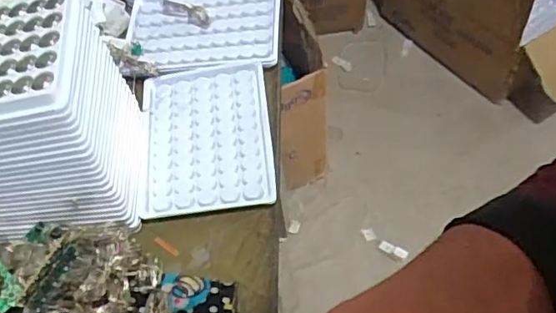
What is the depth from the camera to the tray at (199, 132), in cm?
41.3
